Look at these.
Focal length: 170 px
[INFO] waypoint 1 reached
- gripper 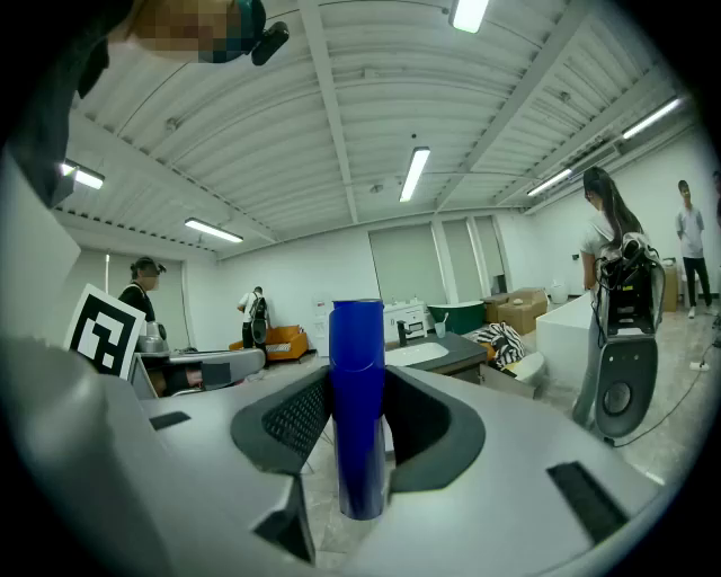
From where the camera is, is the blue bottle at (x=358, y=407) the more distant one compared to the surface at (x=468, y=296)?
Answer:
no
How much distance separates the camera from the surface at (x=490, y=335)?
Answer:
1.53 m
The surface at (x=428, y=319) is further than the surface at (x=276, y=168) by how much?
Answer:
1.85 m
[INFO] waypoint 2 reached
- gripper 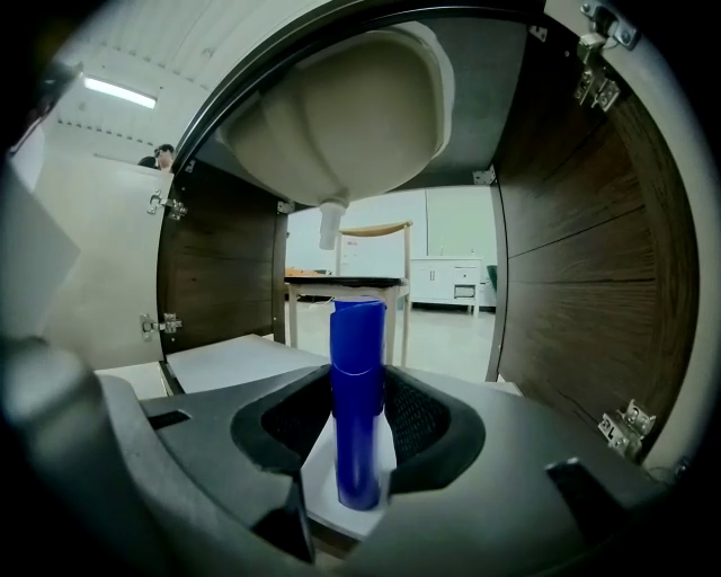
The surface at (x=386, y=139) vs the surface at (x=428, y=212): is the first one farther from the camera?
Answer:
no
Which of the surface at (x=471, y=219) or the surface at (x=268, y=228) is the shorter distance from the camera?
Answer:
the surface at (x=268, y=228)
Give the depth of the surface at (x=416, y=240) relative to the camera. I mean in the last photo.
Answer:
2.78 m
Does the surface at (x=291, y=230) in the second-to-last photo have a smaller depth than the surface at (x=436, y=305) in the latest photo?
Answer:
no
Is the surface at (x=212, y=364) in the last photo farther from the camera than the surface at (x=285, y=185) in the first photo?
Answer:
no
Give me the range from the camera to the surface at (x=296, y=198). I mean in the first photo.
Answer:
2.47 m
